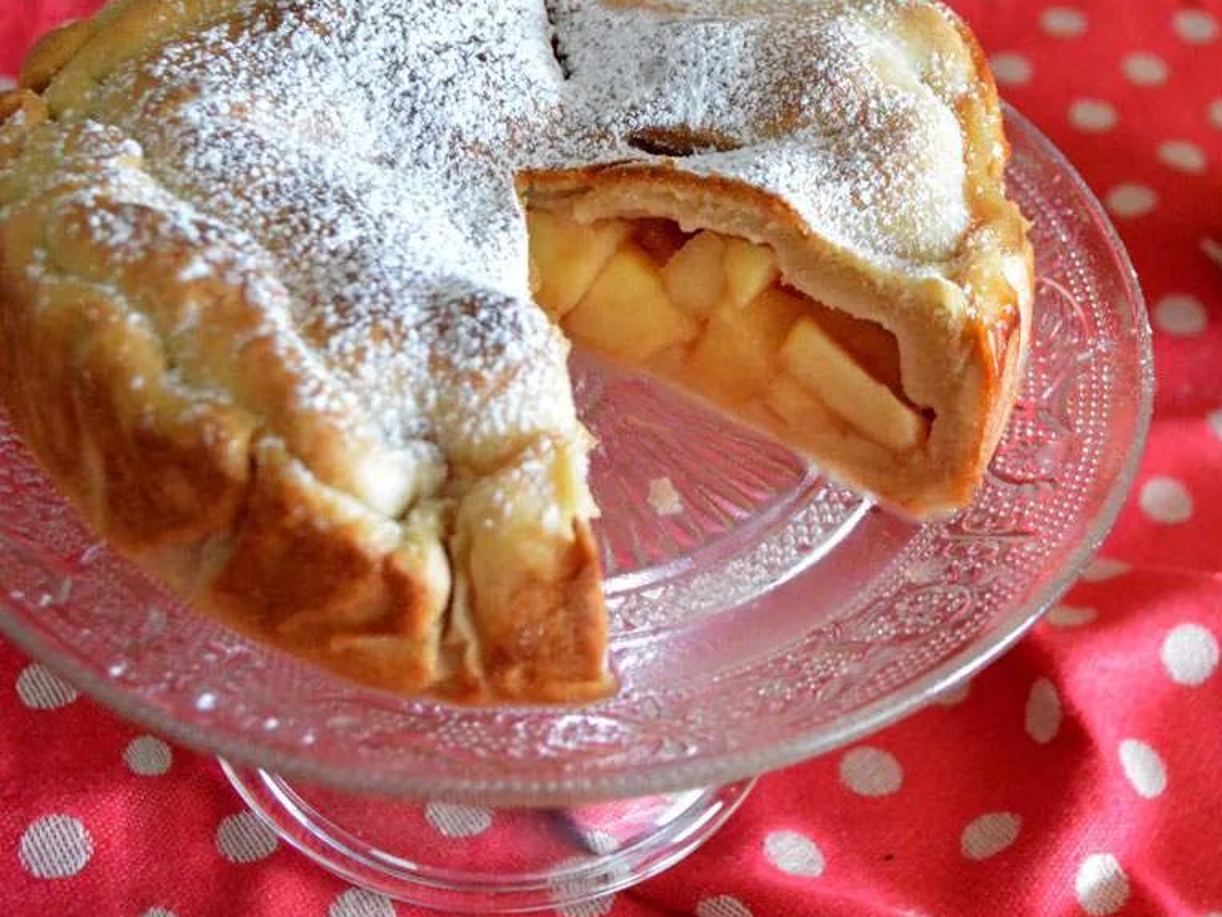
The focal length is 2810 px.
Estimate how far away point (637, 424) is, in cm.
54.3
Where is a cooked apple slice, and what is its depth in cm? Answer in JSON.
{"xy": [850, 388], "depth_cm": 52.5}
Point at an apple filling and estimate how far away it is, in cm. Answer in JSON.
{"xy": [723, 328], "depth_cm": 53.4}
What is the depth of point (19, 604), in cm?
45.6
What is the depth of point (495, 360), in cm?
46.2
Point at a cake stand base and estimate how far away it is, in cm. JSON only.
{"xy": [490, 842], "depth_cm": 51.5}
